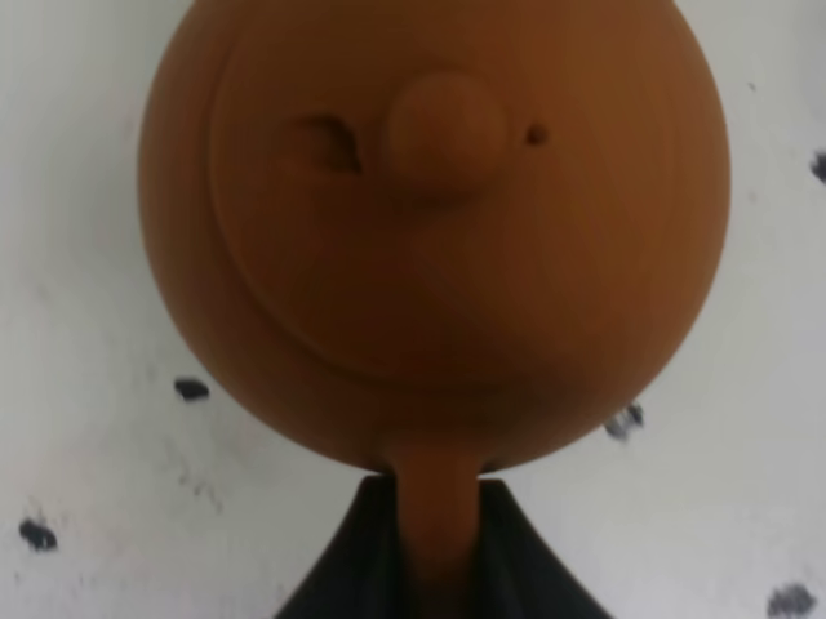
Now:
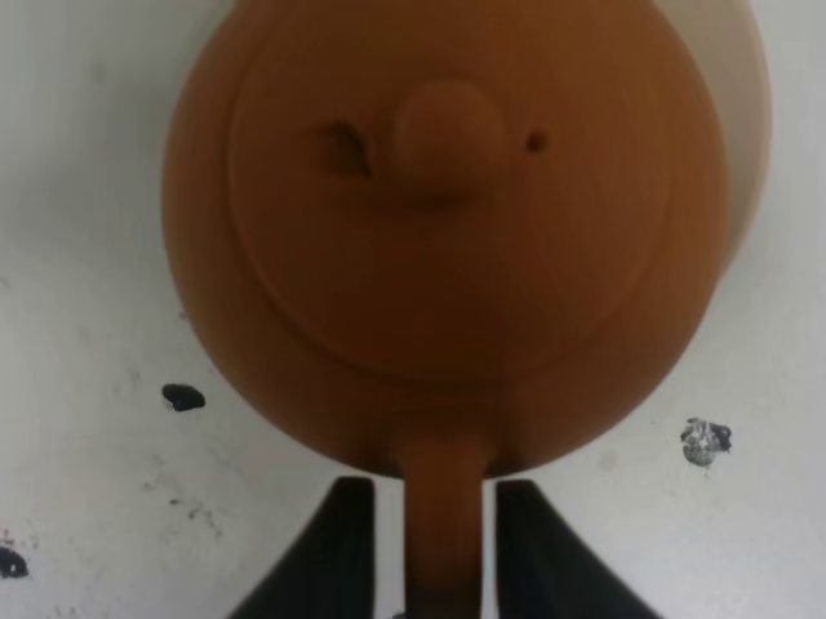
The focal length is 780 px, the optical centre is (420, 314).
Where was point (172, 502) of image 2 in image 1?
[180, 481]
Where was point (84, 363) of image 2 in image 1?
[110, 364]
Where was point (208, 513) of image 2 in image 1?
[211, 491]
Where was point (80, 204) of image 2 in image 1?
[111, 235]
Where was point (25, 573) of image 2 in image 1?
[54, 546]
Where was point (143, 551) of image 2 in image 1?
[155, 524]
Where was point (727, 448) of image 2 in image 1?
[641, 424]
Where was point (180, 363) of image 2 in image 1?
[188, 363]
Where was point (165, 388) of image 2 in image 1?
[176, 385]
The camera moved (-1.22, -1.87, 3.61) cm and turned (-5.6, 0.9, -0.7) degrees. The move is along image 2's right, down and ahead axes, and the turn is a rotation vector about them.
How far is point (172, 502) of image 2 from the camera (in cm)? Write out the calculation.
Same point in image 1: (180, 481)
Lens distortion: small
Without the rotation = (180, 481) rotated by (5.6, -0.9, 0.7) degrees = (169, 400)
Disparity in y = 400 - 502 = -102 px
Pixels from centre = 400 - 314 = 86 px
Depth = (focal length * move down - pixels from centre * move ahead) / disparity = (780 * (-1.87) - 86 * 3.61) / (-102) = (-1458.6 - 310.46) / (-102) = -1769.06 / (-102) = 17.3 cm
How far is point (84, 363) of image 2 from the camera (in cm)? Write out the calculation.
Same point in image 1: (110, 364)
Lens distortion: small
Without the rotation = (110, 364) rotated by (5.6, -0.9, 0.7) degrees = (96, 284)
Disparity in y = 284 - 363 = -79 px
Pixels from centre = 284 - 314 = -30 px
Depth = (focal length * move down - pixels from centre * move ahead) / disparity = (780 * (-1.87) - (-30) * 3.61) / (-79) = (-1458.6 - (-108.3)) / (-79) = -1350.3 / (-79) = 17.1 cm
